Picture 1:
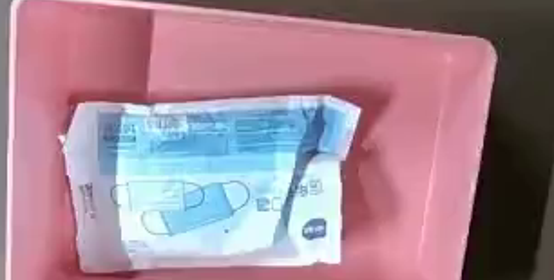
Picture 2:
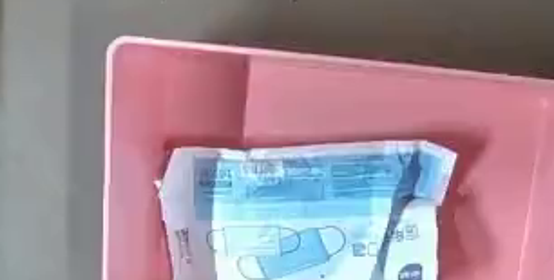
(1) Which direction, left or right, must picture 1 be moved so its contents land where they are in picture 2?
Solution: right
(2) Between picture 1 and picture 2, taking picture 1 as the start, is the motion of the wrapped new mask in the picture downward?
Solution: yes
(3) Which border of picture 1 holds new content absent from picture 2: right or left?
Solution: right
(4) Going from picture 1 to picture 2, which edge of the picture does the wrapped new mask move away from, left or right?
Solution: left
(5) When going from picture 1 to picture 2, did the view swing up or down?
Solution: up
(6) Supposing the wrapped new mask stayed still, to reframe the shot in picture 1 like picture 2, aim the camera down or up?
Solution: up
